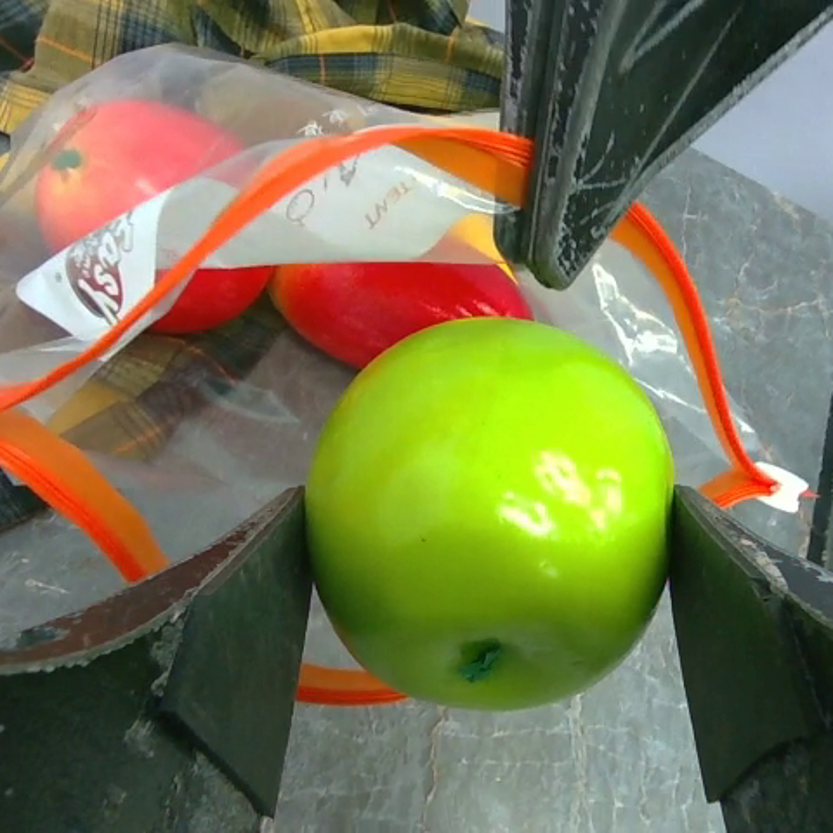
<question>Using the wrist camera's axes, express the position of the bag located at [85, 207] relative to the light green apple located at [490, 481] as left/right, up/down and forward/back distances.</question>
<answer>left by 13.1 centimeters; up by 7.7 centimeters; forward by 10.5 centimeters</answer>
<question>For grasp planning: is the width of the light green apple more than 10 centimeters? Return a boolean.</question>
<answer>false</answer>
